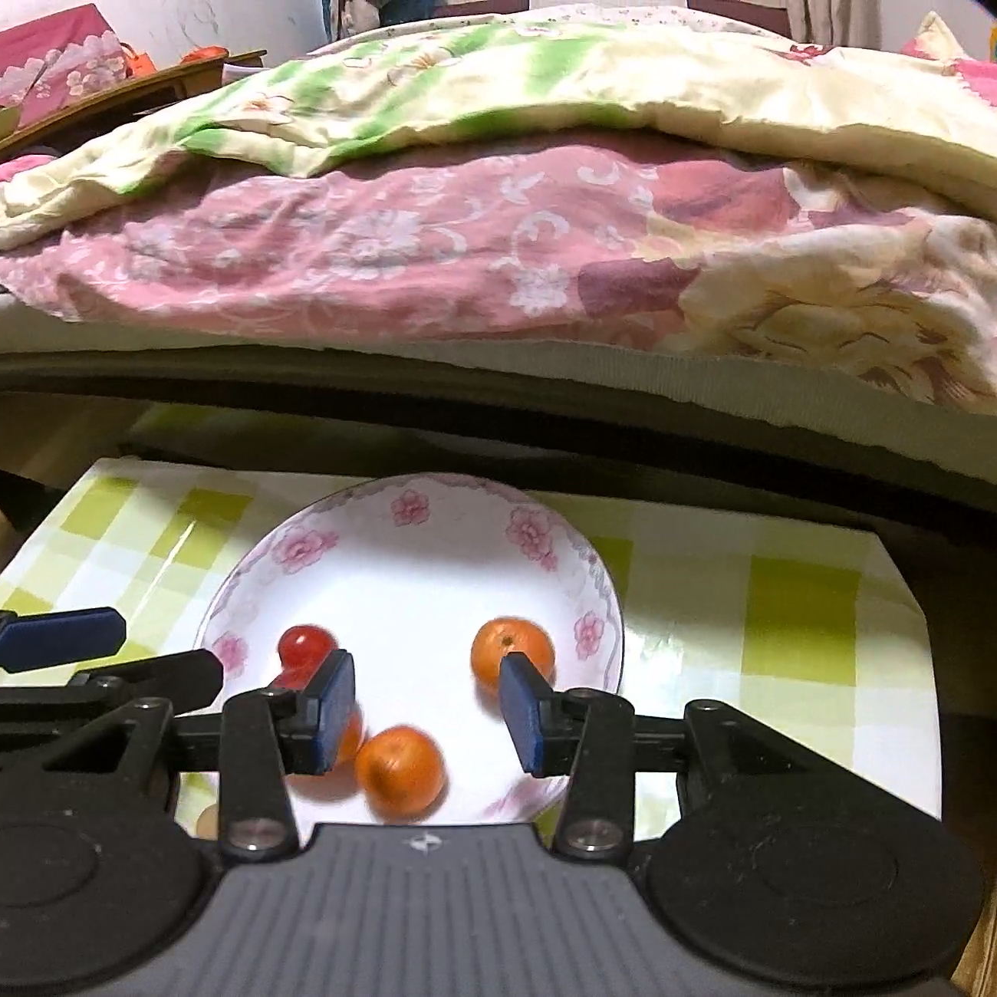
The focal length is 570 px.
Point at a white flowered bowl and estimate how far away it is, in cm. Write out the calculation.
Location: (401, 566)
Edge pixels: (369, 730), (501, 484)
Span in pixels = sqrt((501 - 369)**2 + (730 - 484)**2) = 279 px
Real span ~ 12.4 cm
Distance from the camera = focal length * real span / span in pixels = 570 * 12.4 / 279 = 25.3 cm
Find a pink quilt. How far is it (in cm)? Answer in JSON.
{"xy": [631, 240], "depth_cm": 17.8}
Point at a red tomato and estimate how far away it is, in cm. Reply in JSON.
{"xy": [303, 649], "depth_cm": 23.0}
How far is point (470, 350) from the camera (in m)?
0.236
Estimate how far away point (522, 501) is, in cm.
25.3
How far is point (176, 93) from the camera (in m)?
1.126
